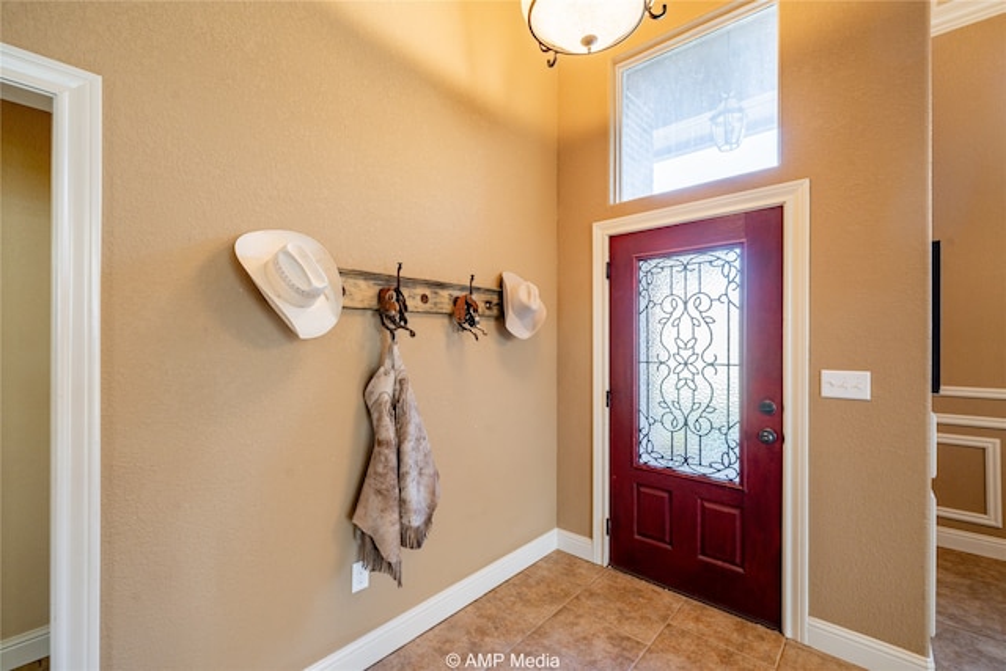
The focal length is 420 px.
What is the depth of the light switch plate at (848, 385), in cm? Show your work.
Endpoints: (820, 384), (871, 386)
Real span ≈ 21.6 cm
Apparent span = sqrt((871 - 820)^2 + (386 - 384)^2) = 51 px
Depth = focal length * real span / apparent span = 420 * 21.6 / 51 = 177.9 cm
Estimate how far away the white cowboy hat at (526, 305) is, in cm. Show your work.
Endpoints: (514, 273), (519, 339)
Real span ≈ 35.7 cm
Apparent span = sqrt((519 - 514)^2 + (339 - 273)^2) = 66 px
Depth = focal length * real span / apparent span = 420 * 35.7 / 66 = 227.2 cm
